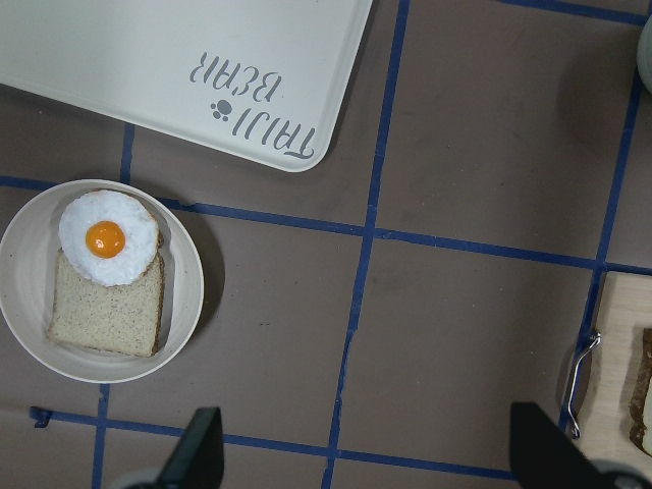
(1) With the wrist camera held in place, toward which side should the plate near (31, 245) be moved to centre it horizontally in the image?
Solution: right
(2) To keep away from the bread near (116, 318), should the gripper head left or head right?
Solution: right
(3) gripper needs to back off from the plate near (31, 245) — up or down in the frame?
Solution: down
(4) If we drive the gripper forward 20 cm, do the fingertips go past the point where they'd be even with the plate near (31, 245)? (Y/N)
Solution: N
